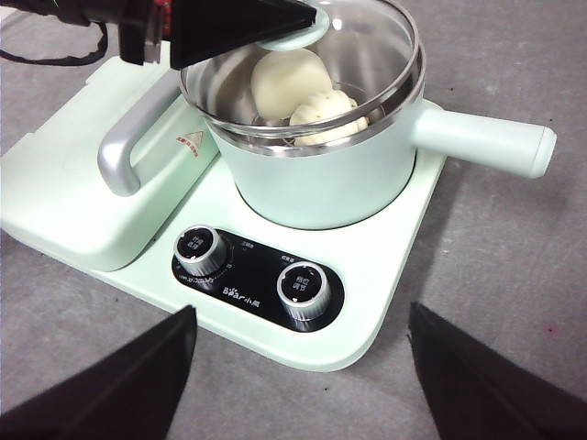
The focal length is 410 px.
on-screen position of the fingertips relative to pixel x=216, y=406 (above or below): Above
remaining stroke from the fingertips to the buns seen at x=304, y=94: 22.5 cm
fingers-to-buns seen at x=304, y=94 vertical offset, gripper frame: Up by 4.6 cm
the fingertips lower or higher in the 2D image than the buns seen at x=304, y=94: Lower
